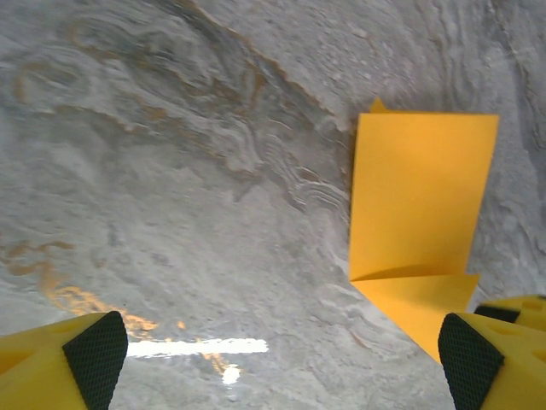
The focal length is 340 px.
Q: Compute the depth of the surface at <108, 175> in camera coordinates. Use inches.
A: 5.1 inches, roughly.
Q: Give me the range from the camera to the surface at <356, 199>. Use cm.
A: Approximately 19.5 centimeters.
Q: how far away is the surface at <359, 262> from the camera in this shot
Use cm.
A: That's 20.3 centimeters.
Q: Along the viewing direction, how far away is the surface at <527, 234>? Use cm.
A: The surface at <527, 234> sits about 31.5 centimeters away.
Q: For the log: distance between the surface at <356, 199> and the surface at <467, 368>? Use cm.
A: My estimate is 12.2 centimeters.
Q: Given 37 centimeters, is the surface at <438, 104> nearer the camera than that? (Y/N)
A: Y
